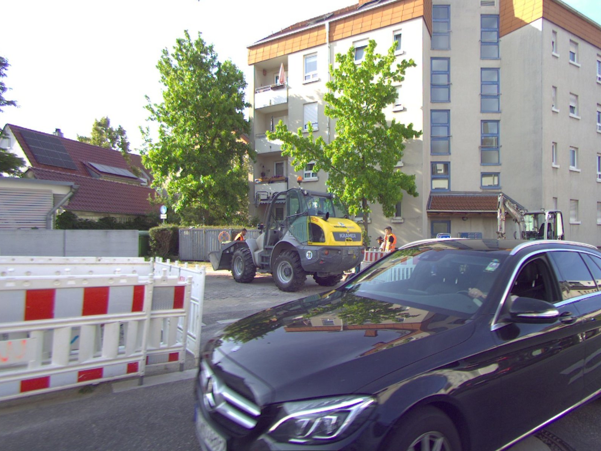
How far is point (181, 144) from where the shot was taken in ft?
63.7

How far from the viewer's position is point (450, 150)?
66.0ft

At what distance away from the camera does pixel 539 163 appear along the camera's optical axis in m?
18.2

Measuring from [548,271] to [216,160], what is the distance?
63.6ft

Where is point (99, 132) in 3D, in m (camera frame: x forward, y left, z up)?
(39.09, 20.84, 9.33)

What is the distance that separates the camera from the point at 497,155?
2013 centimetres

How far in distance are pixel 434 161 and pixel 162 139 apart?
49.6 feet

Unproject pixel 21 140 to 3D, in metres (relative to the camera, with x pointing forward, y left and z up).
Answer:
(27.28, 20.06, 5.90)

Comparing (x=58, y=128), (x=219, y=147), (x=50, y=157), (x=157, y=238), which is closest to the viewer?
(x=157, y=238)

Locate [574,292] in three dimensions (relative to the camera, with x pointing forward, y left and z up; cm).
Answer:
(294, -223, -52)

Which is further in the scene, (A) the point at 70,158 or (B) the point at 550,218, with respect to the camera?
(A) the point at 70,158

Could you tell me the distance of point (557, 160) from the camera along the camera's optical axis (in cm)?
1921

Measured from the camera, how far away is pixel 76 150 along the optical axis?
31586 mm

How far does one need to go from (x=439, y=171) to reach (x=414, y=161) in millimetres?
2693

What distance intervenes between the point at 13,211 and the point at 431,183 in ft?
66.5

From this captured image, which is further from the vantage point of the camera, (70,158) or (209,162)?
(70,158)

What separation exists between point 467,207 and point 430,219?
6.76 feet

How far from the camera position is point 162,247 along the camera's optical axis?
18.6 m

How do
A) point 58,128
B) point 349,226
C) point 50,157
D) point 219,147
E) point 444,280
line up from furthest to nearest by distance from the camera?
point 58,128
point 50,157
point 219,147
point 349,226
point 444,280

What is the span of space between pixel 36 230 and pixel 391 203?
1396cm

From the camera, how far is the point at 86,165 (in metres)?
30.8

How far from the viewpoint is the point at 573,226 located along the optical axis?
19917 mm

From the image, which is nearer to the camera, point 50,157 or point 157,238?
point 157,238
